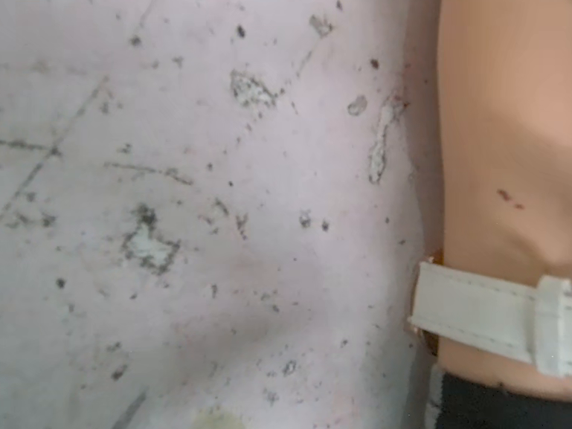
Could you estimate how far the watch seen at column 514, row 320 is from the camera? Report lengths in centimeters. Approximately 11.4 cm.
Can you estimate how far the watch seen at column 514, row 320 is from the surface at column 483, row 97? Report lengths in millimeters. Around 49 mm, point to point.
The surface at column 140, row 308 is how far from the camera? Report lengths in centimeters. About 10.0 cm.
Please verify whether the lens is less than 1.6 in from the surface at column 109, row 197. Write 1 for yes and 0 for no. 0
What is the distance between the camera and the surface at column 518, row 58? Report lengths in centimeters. I'd say 11.2 cm.
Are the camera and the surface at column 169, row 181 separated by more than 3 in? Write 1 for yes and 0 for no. 1
